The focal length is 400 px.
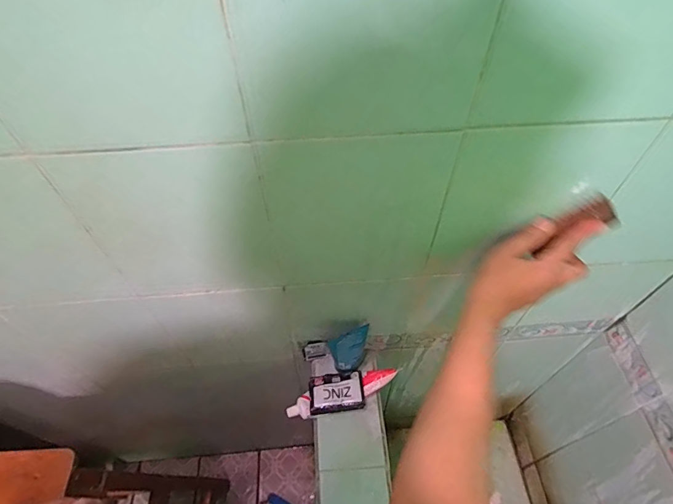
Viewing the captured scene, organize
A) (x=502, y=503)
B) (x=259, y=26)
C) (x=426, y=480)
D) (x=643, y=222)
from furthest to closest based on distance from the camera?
(x=502, y=503) > (x=643, y=222) > (x=426, y=480) > (x=259, y=26)

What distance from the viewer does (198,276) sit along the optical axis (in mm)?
564

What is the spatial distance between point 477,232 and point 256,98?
31.9 cm

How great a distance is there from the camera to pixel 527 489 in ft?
3.858

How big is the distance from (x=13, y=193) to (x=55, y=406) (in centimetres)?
85.0

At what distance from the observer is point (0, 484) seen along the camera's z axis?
0.633 m

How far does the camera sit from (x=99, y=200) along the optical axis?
426 millimetres

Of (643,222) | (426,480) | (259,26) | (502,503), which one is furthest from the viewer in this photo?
(502,503)

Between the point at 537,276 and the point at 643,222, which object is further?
the point at 643,222

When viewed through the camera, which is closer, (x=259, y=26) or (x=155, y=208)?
(x=259, y=26)

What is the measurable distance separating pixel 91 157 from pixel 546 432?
1.173 meters

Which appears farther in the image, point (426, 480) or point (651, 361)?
point (651, 361)

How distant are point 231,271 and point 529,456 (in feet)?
3.580

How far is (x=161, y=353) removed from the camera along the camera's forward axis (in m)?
0.758

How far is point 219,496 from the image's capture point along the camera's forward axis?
1.376 metres

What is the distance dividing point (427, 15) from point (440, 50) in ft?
0.097

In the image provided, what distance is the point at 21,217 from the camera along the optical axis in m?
0.450

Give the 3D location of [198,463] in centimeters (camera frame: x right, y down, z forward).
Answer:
(-48.3, 74.2, 141.4)

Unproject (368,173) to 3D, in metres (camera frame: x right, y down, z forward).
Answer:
(0.034, -0.082, 0.422)

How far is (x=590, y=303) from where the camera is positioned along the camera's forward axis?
0.706 metres

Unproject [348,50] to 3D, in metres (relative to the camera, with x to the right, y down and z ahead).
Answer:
(0.010, -0.160, 0.321)

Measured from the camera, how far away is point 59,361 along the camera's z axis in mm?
772

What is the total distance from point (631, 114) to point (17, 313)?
0.813 metres
